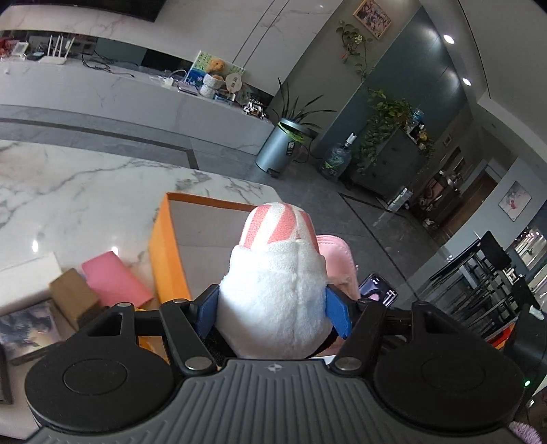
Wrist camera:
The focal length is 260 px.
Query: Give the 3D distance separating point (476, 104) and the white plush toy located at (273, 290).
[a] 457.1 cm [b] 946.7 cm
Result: [a]
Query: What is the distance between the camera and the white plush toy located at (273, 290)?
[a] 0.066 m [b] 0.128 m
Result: [b]
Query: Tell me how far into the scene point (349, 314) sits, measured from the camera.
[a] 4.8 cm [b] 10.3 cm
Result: [b]
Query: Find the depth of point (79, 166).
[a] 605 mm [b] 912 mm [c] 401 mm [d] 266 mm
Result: [c]
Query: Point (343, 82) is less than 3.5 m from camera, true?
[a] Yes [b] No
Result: [a]
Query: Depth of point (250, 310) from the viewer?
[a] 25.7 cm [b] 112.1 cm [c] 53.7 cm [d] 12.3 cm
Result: [d]
